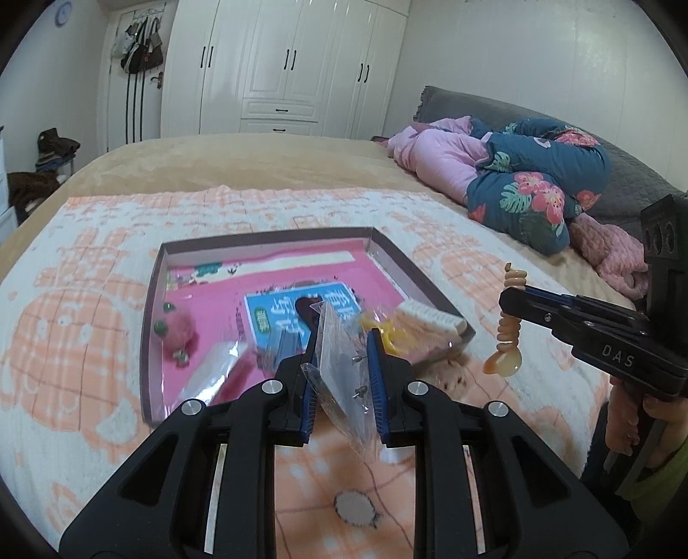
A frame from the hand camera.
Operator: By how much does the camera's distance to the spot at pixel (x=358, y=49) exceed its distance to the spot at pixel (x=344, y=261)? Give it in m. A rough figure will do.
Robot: 1.7
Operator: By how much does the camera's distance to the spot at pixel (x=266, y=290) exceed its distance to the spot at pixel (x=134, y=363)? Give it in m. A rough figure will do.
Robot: 0.1
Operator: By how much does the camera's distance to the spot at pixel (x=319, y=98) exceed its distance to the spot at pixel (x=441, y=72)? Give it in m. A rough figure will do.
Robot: 0.5
